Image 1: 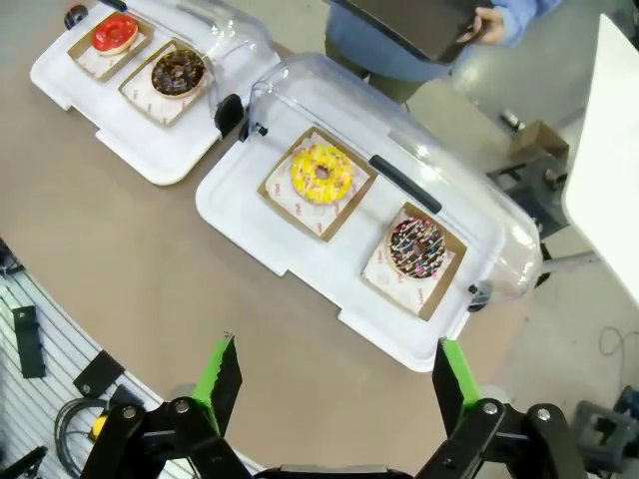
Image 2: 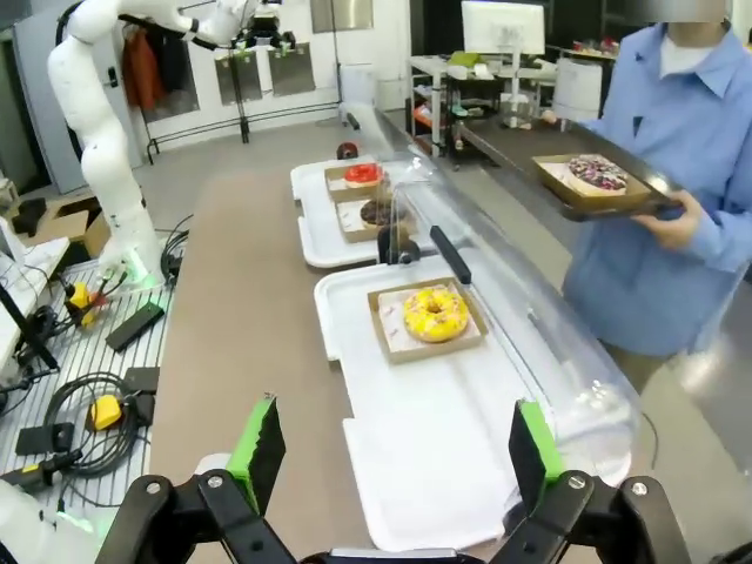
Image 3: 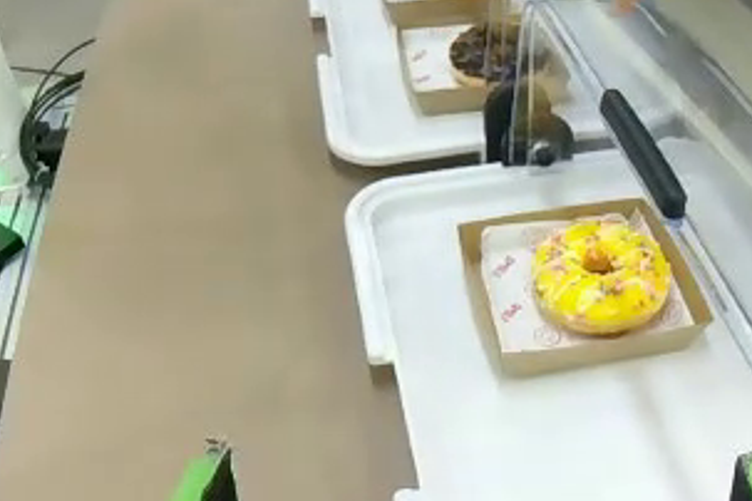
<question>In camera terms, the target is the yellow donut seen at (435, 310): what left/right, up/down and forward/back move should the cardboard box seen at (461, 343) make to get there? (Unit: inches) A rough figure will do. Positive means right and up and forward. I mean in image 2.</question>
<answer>[-1, 2, 2]</answer>
